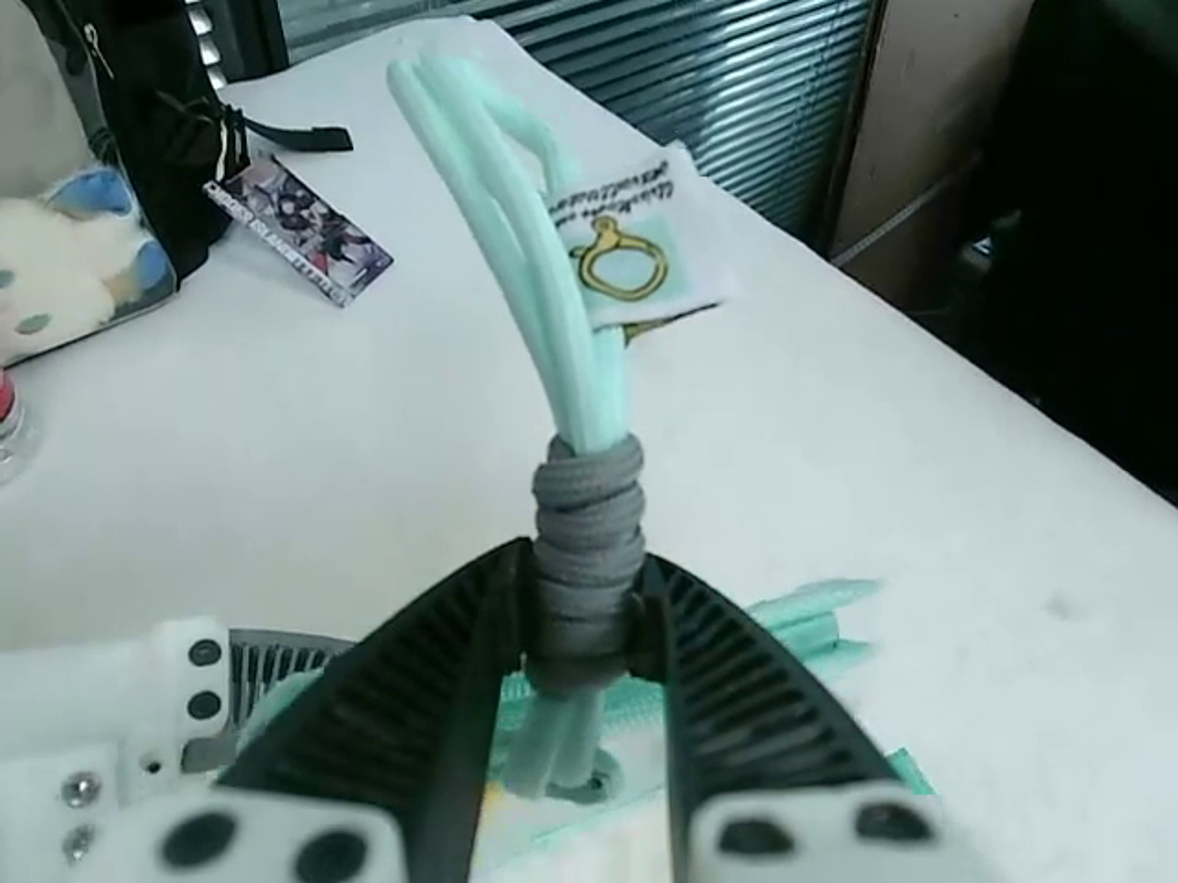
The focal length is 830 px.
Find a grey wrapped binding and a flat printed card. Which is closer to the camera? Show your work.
Grey wrapped binding: at (586, 506), depth ≈ 12.3 cm
Flat printed card: at (297, 221), depth ≈ 46.6 cm
Depths: 12.3 < 46.6
Closer: grey wrapped binding
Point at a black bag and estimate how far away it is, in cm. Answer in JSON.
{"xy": [138, 111], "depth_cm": 41.4}
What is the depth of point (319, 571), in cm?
37.0
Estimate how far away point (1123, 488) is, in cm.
44.1
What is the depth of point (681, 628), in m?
0.114
